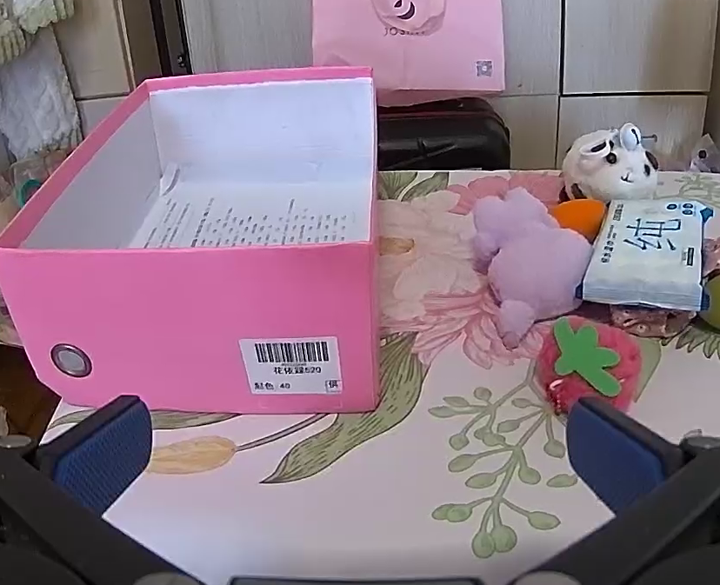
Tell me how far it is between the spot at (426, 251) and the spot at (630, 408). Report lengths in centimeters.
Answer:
Around 20.1 centimeters, point to point.
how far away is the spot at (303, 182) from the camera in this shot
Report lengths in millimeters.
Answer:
Around 572 millimeters.
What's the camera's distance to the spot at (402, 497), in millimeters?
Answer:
Looks like 303 millimeters.
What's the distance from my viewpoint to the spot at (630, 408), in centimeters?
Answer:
It's roughly 34.0 centimeters from the lens.
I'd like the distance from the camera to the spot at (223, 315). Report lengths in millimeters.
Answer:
310 millimeters from the camera.
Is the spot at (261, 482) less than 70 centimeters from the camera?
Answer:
Yes.
